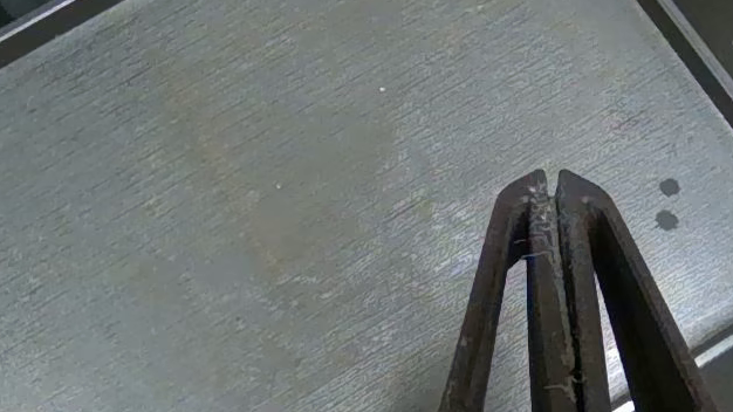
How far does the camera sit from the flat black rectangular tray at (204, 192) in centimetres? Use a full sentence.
Along the camera's viewing axis, the flat black rectangular tray at (204, 192) is 29.9 centimeters out.

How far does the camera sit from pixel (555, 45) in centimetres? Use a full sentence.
Along the camera's viewing axis, pixel (555, 45) is 28.7 centimeters out.

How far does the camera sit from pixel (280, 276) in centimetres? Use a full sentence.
Along the camera's viewing axis, pixel (280, 276) is 28.4 centimeters out.

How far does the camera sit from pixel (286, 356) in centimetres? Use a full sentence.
Along the camera's viewing axis, pixel (286, 356) is 27.6 centimeters out.

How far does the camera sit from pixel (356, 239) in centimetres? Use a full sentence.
Along the camera's viewing axis, pixel (356, 239) is 28.2 centimeters out.

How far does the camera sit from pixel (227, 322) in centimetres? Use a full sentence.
Along the camera's viewing axis, pixel (227, 322) is 28.4 centimeters out.

